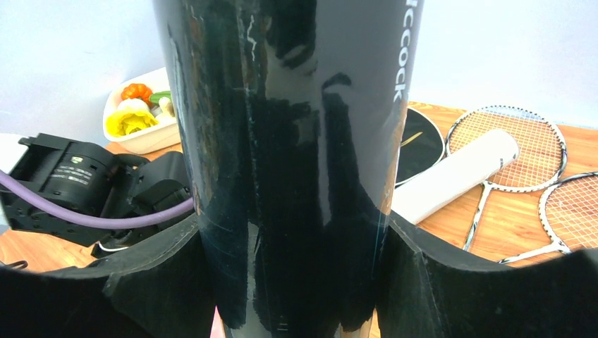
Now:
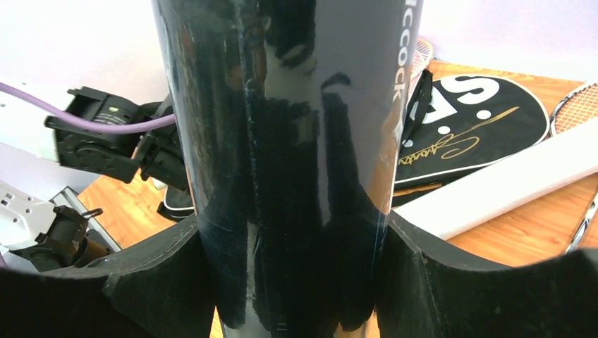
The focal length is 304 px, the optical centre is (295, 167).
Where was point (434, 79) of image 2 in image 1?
hidden
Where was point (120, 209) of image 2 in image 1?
[46, 257]
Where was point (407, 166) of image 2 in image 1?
hidden
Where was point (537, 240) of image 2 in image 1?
hidden
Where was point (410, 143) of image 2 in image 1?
hidden
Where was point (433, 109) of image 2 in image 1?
hidden
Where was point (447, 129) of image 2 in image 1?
hidden
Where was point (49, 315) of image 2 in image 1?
on the gripper
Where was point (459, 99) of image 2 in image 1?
hidden
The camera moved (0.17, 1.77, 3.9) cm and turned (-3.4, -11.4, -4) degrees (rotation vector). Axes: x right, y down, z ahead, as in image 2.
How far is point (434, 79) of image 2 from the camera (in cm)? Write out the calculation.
Match in image 1: hidden, so can't triangulate
Estimated depth ≈ 62.2 cm
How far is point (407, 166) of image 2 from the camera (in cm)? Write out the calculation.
Match in image 1: hidden, so can't triangulate
Estimated depth ≈ 49.8 cm
